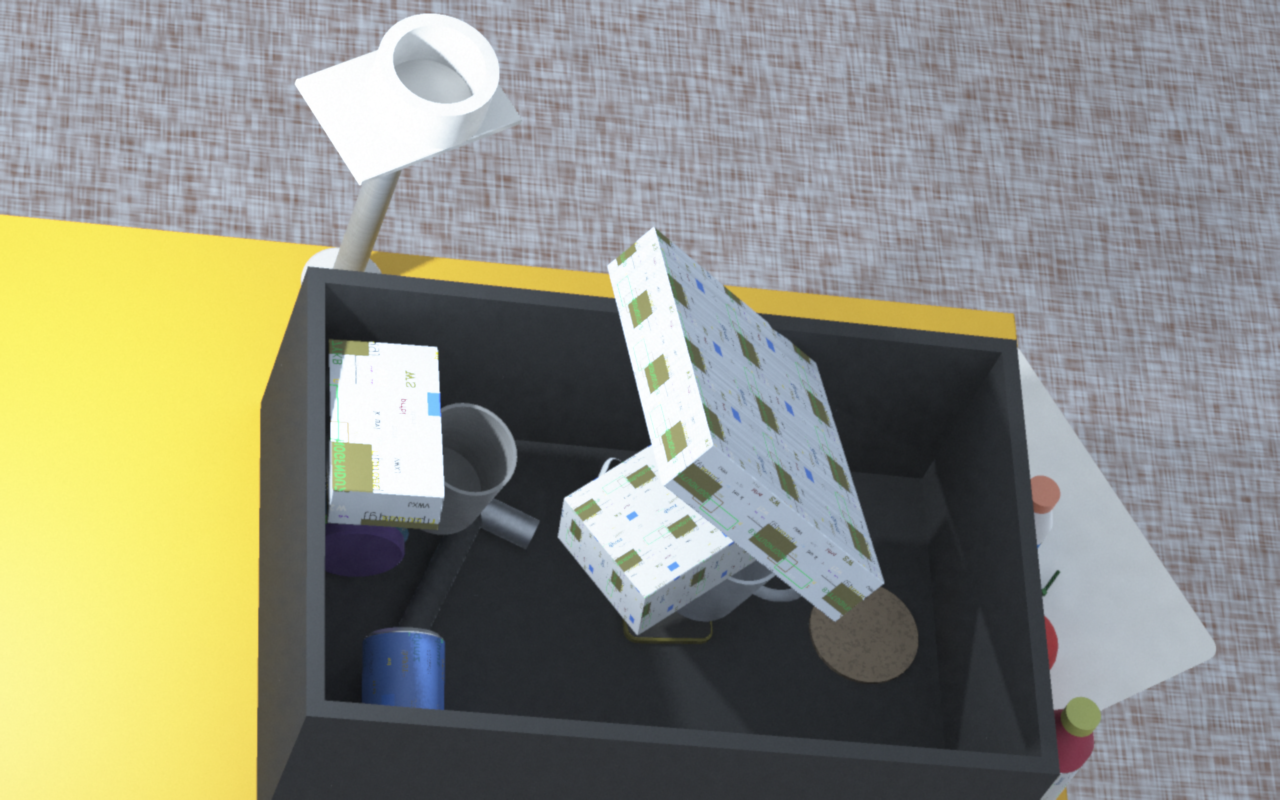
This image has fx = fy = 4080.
Question: What is the depth value of the box at (383, 435) in feet?
Answer: about 10.5 feet

Question: Estimate depth: the coaster at (867, 639). (Unit: feet)
Answer: about 11.4 feet

Question: need distance the box at (383, 435) to the coaster at (867, 639)
(Unit: feet)
Answer: about 1.7 feet

Question: I want the depth gap: how far behind the spot at pixel (647, 472) is the spot at pixel (1070, 402) in feet?
Answer: about 4.4 feet

Question: From the camera, how far is the spot at pixel (1003, 71) in feet?
Answer: about 15.8 feet

Question: The spot at pixel (966, 301) vs the spot at pixel (311, 260), which is nearer the lens?
Answer: the spot at pixel (311, 260)

Question: Camera-to-spot at pixel (358, 580) range in feet?
Answer: about 11.1 feet

Question: What's the distance to the spot at pixel (462, 775) from the camera position in feet?
Answer: about 10.4 feet

